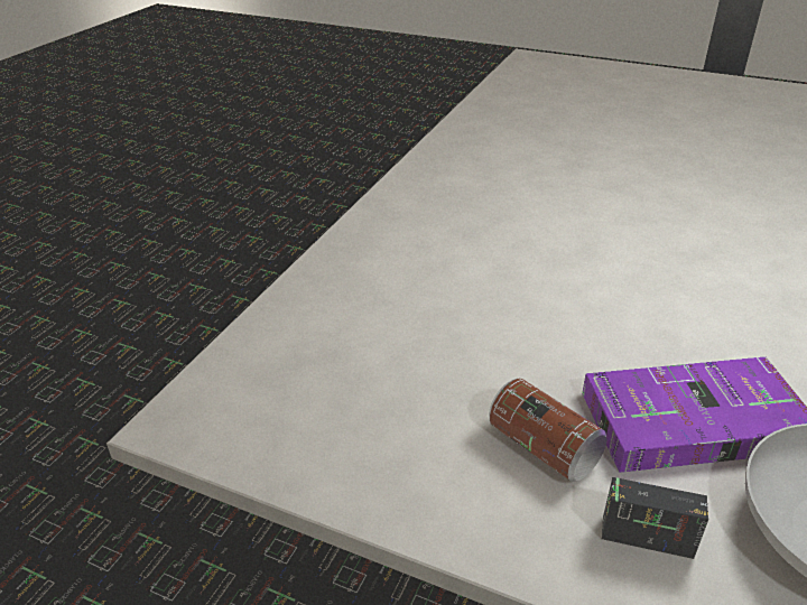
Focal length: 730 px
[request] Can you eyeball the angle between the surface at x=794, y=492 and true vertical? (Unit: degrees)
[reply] 68
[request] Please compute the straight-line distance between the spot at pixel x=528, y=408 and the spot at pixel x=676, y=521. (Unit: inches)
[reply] 7.5
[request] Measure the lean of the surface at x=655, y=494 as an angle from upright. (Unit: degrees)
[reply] 90
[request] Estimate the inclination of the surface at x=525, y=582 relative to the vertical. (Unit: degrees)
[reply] 90
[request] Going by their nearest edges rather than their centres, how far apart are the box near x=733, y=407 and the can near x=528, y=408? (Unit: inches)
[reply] 0.6
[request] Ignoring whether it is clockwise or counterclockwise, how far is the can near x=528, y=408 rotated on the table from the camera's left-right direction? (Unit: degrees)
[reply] 47
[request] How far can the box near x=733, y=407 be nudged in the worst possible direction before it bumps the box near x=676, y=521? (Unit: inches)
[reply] 2.6
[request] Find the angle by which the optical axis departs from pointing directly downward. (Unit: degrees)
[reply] 54
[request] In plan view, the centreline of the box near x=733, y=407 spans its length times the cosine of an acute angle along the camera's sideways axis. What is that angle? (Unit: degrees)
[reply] 7
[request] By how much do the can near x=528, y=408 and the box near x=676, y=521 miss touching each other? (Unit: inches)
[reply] 1.7
